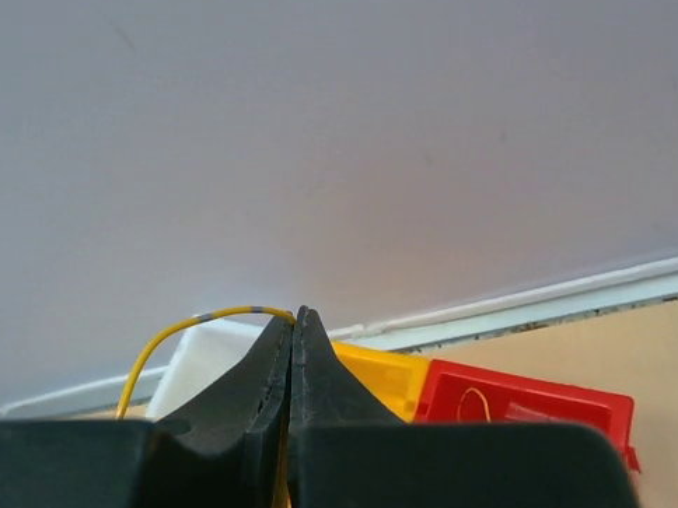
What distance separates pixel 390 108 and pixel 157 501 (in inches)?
11.05

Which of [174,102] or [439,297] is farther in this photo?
[439,297]

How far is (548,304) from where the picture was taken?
0.44 m

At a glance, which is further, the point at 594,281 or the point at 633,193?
the point at 594,281

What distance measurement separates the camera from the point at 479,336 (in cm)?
46.1

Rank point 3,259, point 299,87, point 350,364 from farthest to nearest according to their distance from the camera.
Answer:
point 3,259 → point 350,364 → point 299,87

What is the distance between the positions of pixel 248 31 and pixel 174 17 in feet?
0.12

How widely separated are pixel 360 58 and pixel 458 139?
0.08 metres

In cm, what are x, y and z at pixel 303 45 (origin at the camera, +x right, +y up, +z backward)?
(-1.7, 10.0, -26.5)

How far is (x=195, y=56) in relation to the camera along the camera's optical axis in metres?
0.27

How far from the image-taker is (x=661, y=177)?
33.0 centimetres

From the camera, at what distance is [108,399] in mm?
633

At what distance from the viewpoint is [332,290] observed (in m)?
0.47

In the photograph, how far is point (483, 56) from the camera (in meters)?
0.27

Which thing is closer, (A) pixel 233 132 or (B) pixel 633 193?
(A) pixel 233 132

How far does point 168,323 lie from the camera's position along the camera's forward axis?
543mm

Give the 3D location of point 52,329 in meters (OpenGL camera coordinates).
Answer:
(-0.301, -0.080, -0.568)

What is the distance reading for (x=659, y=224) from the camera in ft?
1.21

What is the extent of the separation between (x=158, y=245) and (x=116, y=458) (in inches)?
16.15

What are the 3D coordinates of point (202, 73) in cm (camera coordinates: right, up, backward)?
(-7.0, 9.3, -28.1)

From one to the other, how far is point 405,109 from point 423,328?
24.2 centimetres

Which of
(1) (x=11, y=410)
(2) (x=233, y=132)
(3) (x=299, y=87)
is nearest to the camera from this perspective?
(3) (x=299, y=87)

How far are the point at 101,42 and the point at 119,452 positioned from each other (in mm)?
282
